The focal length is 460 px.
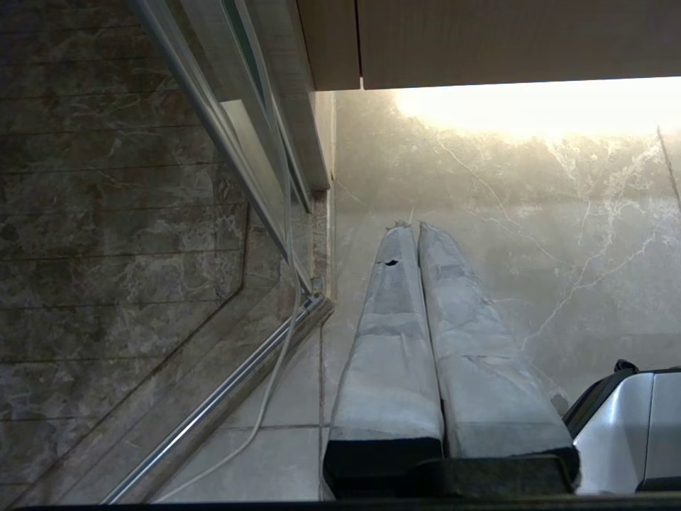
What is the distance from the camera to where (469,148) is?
33.80 inches

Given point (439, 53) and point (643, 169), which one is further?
point (643, 169)

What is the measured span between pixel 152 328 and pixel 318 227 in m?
0.316

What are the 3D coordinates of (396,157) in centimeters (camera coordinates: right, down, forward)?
(10.5, -18.1, 87.2)

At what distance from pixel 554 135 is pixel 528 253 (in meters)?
0.250

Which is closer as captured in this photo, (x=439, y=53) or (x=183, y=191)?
(x=439, y=53)

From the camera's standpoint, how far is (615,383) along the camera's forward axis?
0.382 metres

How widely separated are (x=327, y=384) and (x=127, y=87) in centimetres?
72.9

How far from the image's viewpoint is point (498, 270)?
76.0cm

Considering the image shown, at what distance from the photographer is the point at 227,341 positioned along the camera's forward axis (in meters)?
0.753

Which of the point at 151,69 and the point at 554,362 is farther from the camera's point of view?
the point at 151,69

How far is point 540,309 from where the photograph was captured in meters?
0.725

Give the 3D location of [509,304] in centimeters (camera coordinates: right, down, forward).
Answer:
(27.3, 8.0, 73.6)

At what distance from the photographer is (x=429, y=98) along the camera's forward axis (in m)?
0.913

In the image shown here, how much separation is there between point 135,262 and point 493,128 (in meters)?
0.691

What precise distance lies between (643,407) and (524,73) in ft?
1.406

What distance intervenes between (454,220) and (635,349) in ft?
1.148

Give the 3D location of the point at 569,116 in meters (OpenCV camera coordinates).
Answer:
(0.432, -0.262, 0.856)

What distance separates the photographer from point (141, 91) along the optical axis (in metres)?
0.978

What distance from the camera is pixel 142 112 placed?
95.6 cm

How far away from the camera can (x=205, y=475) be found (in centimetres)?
69.3
